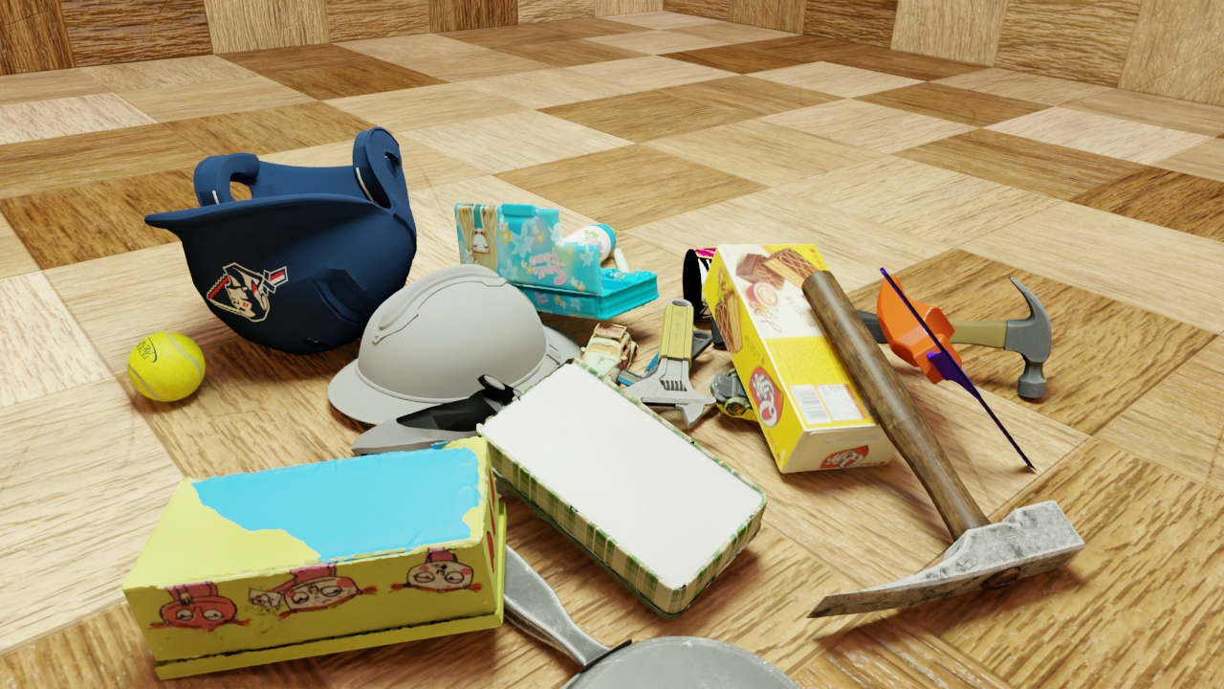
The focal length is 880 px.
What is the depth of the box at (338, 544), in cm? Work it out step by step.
Edge pixels: (123, 587), (505, 529)
Physical span across the line of sight ≈ 25.7 cm
Span in the image = √((505 - 123)² + (587 - 529)²) = 386 px
Distance from the camera = focal length · physical span / span in the image = 880 · 25.7 / 386 = 58.6 cm
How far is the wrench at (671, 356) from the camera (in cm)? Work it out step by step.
Edge pixels: (690, 304), (641, 402)
Physical span across the line of sight ≈ 10.5 cm
Span in the image = √((690 - 641)² + (402 - 304)²) = 110 px
Distance from the camera = focal length · physical span / span in the image = 880 · 10.5 / 110 = 84.0 cm
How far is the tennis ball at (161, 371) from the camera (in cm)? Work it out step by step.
Edge pixels: (127, 367), (205, 367)
Physical span across the line of sight ≈ 7.4 cm
Span in the image = 205 - 127 = 78 px
Distance from the camera = focal length · physical span / span in the image = 880 · 7.4 / 78 = 83.5 cm
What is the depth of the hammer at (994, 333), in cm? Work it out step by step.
Edge pixels: (859, 312), (1044, 368)
Physical span across the line of sight ≈ 19.8 cm
Span in the image = √((1044 - 859)² + (368 - 312)²) = 193 px
Distance from the camera = focal length · physical span / span in the image = 880 · 19.8 / 193 = 90.3 cm
